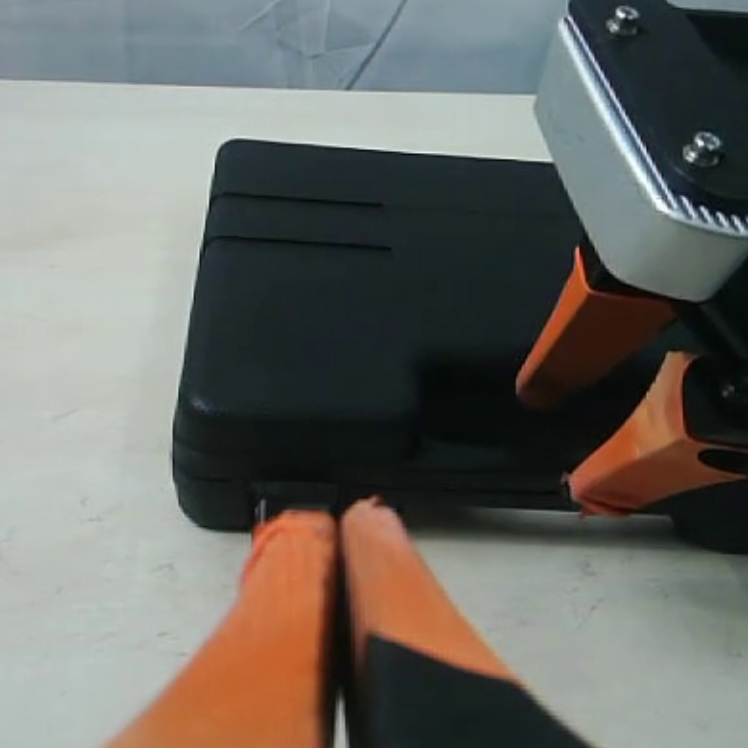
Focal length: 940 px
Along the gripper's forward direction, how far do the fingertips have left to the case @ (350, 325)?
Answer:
Around 24.2 centimetres forward.
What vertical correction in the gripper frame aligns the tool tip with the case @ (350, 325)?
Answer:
It's 5.5 centimetres down in the gripper's frame.
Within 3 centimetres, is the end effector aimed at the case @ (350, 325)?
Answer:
No
